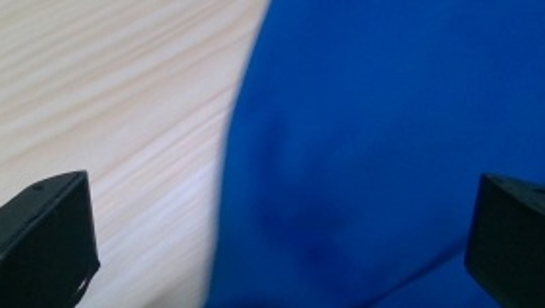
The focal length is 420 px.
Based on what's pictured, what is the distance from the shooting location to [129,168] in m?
0.14

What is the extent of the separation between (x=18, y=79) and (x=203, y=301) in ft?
0.38

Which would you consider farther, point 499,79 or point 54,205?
point 499,79

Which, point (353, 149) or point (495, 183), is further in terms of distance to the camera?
point (353, 149)

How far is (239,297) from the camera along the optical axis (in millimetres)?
111

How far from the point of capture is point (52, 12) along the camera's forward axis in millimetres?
181

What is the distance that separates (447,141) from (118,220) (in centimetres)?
10.9

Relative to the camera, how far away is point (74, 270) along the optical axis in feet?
0.26

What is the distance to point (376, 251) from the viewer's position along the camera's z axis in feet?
0.40

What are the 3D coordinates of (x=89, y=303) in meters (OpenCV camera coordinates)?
(-0.051, 0.041, 0.110)

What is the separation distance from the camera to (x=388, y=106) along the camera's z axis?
153 mm

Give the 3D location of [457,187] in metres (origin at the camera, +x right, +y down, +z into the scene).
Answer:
(0.057, 0.011, 0.133)

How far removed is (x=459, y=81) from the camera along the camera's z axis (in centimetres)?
16.0

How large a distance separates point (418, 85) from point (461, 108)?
1.7cm

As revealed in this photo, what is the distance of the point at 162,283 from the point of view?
11.5cm

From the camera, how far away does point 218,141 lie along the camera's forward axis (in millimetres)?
144

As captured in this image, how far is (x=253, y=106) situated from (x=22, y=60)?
0.10 m

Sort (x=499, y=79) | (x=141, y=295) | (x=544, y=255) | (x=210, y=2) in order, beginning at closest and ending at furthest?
1. (x=544, y=255)
2. (x=141, y=295)
3. (x=499, y=79)
4. (x=210, y=2)

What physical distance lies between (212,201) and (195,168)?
0.01 meters

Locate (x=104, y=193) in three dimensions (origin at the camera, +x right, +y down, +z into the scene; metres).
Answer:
(-0.054, 0.013, 0.130)

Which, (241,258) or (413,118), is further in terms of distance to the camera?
(413,118)

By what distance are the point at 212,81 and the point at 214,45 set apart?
2.1cm

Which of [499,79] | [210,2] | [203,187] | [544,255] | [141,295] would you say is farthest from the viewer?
[210,2]
